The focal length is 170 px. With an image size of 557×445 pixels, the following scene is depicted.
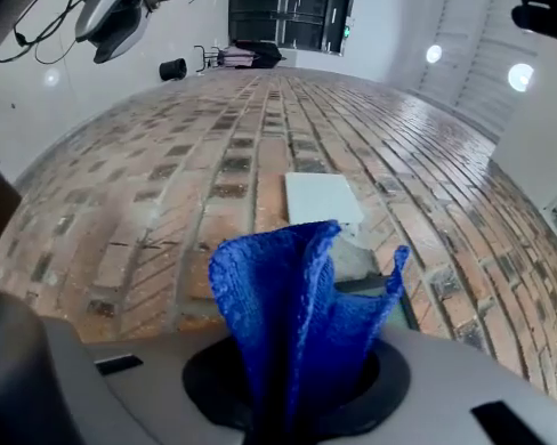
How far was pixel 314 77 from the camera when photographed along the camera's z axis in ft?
4.790

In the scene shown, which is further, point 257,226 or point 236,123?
point 236,123

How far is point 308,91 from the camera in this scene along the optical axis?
2.470 feet

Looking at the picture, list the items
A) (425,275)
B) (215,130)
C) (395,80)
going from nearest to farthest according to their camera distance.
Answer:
(425,275) → (215,130) → (395,80)

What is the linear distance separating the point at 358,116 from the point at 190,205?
1.918ft

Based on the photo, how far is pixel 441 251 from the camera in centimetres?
15.6

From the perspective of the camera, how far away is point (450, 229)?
6.99 inches

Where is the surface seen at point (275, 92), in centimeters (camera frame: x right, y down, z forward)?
(-3.1, -58.2, 67.9)

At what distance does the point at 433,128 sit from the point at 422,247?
86.1 centimetres

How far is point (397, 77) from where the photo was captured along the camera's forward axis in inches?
115.68

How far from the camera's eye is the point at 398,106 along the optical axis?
2.685 ft

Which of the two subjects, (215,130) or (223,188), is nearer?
(223,188)

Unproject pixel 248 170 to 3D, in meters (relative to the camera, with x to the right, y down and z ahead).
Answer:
(-0.047, -0.078, 0.257)

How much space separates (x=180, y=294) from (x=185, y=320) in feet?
0.074

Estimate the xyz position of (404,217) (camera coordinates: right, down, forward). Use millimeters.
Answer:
(169, -8, 194)

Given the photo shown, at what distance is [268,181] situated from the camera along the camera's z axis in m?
0.238

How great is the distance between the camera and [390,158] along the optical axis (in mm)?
306

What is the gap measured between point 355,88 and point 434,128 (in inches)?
33.37

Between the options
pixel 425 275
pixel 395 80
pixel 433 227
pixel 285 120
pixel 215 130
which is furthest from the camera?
pixel 395 80

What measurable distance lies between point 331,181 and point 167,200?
0.730 ft

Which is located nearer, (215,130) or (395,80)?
(215,130)

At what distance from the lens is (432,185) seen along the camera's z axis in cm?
24.8

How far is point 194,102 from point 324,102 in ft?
1.712
